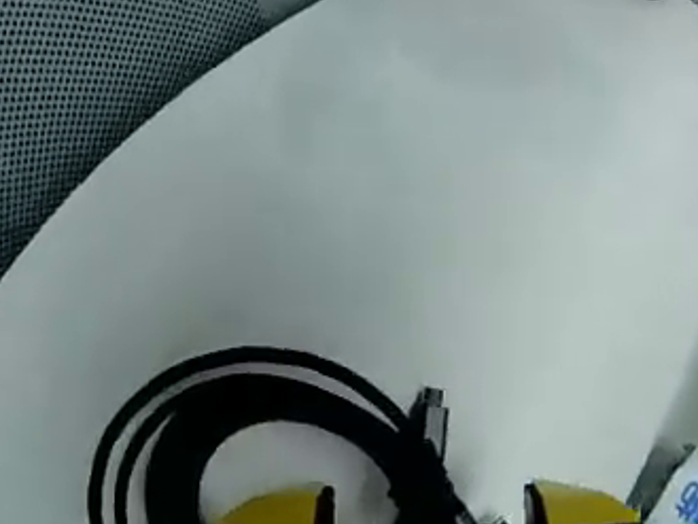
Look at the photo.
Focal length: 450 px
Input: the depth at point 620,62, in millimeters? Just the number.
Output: 232
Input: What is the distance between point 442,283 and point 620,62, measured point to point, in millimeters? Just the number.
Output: 208
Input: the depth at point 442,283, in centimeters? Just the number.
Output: 16
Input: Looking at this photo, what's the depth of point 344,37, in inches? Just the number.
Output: 8
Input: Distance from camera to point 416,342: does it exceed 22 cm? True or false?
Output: False
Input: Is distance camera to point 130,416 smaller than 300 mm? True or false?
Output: True
